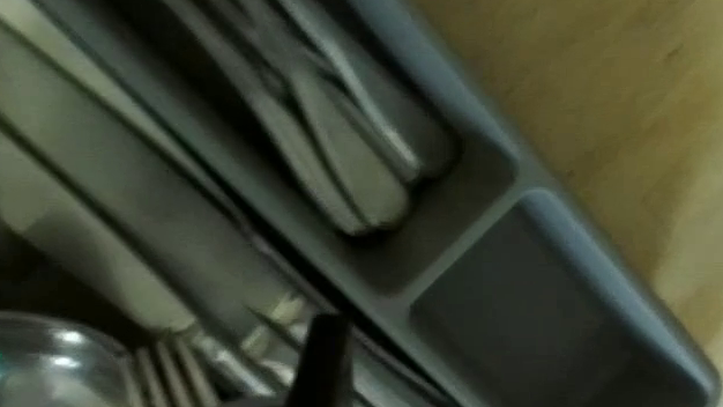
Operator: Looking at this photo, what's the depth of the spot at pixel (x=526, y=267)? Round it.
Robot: ~30 cm
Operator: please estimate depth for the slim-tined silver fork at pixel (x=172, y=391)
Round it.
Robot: ~25 cm
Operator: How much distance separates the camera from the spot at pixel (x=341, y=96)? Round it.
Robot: ~26 cm
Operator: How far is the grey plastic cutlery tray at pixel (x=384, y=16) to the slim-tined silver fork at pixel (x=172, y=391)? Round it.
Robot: ~12 cm
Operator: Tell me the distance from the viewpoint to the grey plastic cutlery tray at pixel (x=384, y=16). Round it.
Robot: ~25 cm
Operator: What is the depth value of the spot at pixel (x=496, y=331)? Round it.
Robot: ~31 cm
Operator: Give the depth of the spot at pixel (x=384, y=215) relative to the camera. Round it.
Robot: ~27 cm
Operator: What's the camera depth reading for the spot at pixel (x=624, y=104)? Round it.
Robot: ~31 cm
